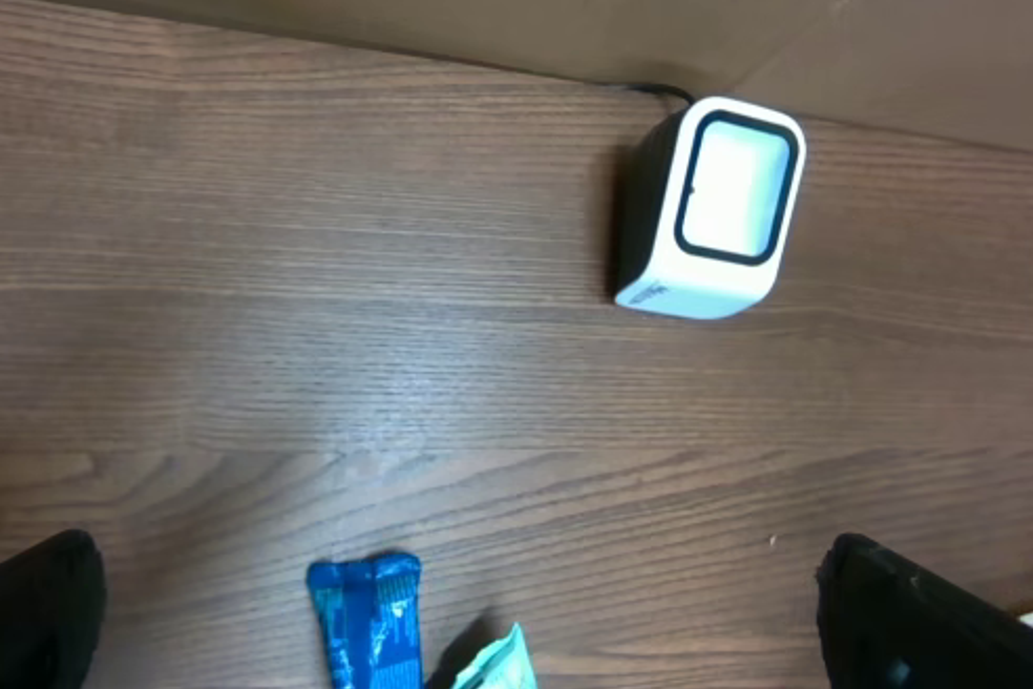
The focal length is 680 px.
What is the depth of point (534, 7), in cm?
41.1
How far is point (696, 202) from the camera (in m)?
0.402
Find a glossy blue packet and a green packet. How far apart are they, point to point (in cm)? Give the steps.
Glossy blue packet: at (362, 591), depth ≈ 36.8 cm
Green packet: at (498, 666), depth ≈ 37.9 cm
Difference in the image plane ≈ 8.8 cm
Depth difference = 37.9 - 36.8 = 1.1 cm
Total distance = √(difference in the image plane² + depth difference²) = √(8.8² + 1.1²) = 8.9 cm
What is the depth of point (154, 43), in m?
0.403
